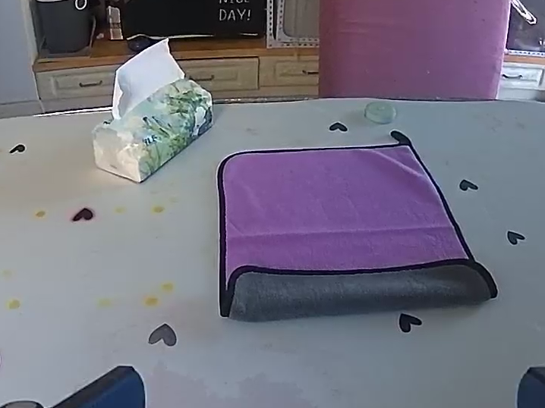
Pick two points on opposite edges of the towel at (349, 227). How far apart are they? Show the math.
Actual size: about 29.5 cm
Opposite edges: (218, 239), (454, 219)
Size in pixels = sqrt((454 - 218)^2 + (239 - 219)^2) = 237 px
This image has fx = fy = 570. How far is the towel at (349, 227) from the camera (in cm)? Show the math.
Distance from the camera = focal length * actual size / size in pixels = 570 * 29.5 / 237 = 70.9 cm
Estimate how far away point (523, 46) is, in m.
2.414
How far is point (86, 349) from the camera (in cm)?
52.3
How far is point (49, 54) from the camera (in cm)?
214.6
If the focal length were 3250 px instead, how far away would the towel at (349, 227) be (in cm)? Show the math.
Distance from the camera = focal length * actual size / size in pixels = 3250 * 29.5 / 237 = 404.5 cm
